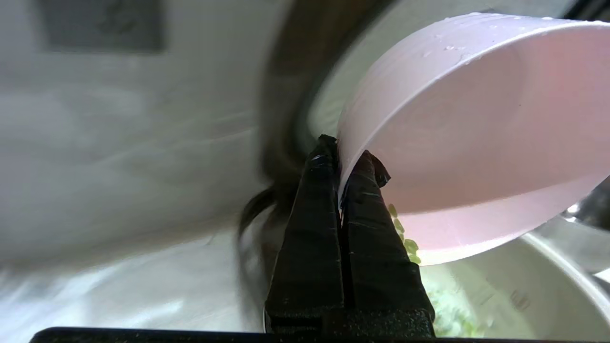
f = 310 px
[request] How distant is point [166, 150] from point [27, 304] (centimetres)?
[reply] 20.7
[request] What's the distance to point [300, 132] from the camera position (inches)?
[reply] 16.6
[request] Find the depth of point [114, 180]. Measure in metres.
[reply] 0.323
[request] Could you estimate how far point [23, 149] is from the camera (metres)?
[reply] 0.268
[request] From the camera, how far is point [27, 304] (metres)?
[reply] 0.313
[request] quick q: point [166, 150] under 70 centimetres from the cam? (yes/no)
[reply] yes
